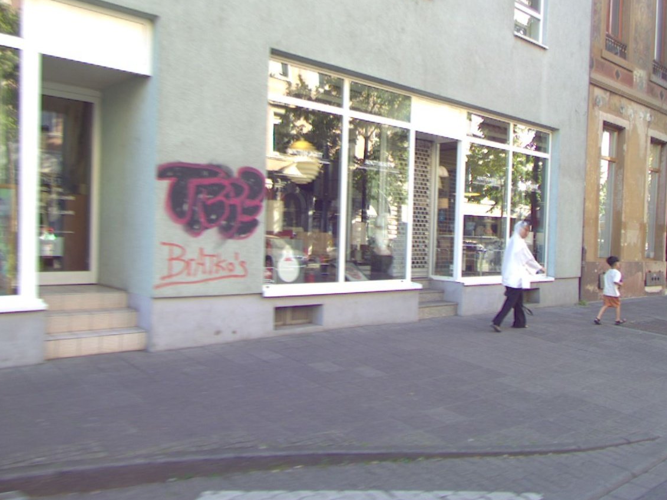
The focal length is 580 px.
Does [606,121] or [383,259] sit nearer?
[383,259]

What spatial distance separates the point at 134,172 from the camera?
6312mm

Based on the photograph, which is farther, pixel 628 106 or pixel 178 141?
pixel 628 106

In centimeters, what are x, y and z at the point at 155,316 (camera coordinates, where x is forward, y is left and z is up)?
(595, 182, -65)

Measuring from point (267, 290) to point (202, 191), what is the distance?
1.38m

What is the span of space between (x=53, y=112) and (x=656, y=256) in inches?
551

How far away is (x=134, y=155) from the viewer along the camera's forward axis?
632 cm

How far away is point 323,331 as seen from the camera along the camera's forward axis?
7248 mm

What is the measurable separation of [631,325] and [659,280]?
6.36 m

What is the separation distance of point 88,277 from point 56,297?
1120mm

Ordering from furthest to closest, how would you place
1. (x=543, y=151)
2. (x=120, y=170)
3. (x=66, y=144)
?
(x=543, y=151) > (x=66, y=144) > (x=120, y=170)

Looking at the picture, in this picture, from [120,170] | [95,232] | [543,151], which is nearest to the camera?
[120,170]

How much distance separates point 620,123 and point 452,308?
7.07m

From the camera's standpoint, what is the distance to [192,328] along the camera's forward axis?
6.25m

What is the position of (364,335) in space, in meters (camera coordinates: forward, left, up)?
(7.15, -0.38, -1.01)

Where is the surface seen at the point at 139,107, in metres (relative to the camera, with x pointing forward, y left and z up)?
(6.23, 2.08, 1.47)

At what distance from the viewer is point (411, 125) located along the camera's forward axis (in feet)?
28.3

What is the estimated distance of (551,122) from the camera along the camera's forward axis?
11.0 metres

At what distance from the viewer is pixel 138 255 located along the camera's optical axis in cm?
625

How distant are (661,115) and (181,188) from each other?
12.9m

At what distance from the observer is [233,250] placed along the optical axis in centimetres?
651

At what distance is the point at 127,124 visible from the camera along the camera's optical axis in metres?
6.46

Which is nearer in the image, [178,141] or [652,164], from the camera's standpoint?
[178,141]
